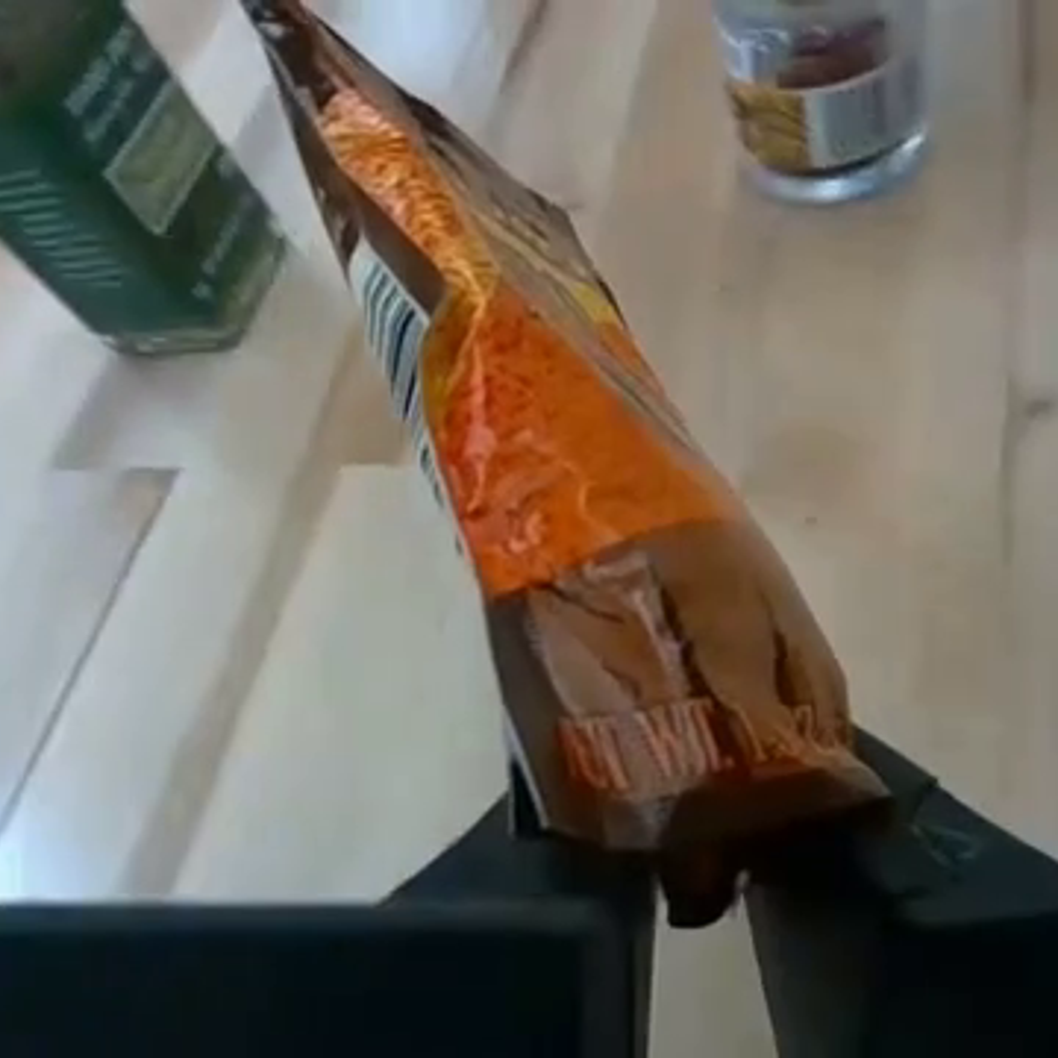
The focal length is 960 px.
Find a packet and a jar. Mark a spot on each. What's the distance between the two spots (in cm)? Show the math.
Packet: at (674, 692), depth: about 6.7 cm
Jar: at (824, 57), depth: about 17.7 cm
Gap across the image: about 10.7 cm
Depth gap = 17.7 - 6.7 = 11.0 cm
Total distance = sqrt(gap across the image^2 + depth gap^2) = sqrt(10.7^2 + 11.0^2) = 15.3 cm
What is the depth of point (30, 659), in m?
0.199
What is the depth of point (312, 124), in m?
0.086
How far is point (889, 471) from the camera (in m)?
0.164
